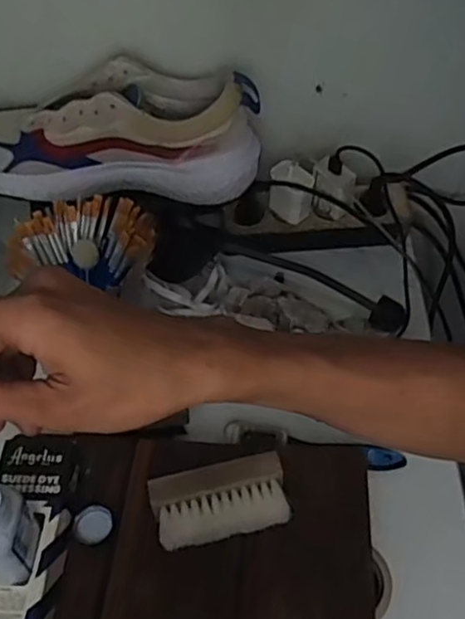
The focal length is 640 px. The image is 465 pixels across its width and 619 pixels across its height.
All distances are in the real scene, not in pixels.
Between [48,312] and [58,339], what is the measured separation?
13mm

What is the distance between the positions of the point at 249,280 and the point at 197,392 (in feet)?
1.18

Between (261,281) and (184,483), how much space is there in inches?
10.41

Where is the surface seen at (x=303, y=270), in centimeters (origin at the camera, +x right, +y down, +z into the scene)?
(6.9, -3.8, 62.8)

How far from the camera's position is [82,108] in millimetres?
583

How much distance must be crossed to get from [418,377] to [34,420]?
8.22 inches

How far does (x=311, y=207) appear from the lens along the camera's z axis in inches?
26.19

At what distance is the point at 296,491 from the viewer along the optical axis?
1.565 ft

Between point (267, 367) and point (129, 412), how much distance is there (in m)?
0.07

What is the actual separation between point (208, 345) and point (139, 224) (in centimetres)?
22.3

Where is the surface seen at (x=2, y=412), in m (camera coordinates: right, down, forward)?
(-0.107, 0.048, 0.300)

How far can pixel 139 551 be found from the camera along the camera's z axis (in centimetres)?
45.2

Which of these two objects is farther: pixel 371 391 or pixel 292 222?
pixel 292 222

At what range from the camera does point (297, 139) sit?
0.79 m

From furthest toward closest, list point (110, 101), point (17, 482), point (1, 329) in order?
1. point (110, 101)
2. point (17, 482)
3. point (1, 329)

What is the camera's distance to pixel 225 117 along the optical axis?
603 mm

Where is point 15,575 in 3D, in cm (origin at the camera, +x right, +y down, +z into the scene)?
(-13.9, 17.0, 40.5)

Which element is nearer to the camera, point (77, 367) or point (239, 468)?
point (77, 367)

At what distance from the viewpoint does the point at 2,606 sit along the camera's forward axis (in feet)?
1.29

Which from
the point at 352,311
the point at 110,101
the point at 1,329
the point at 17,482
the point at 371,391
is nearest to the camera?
the point at 1,329

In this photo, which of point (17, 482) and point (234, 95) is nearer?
point (17, 482)

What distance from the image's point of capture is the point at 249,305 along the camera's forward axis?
0.62 metres

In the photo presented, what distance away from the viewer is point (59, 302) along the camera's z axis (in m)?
0.30
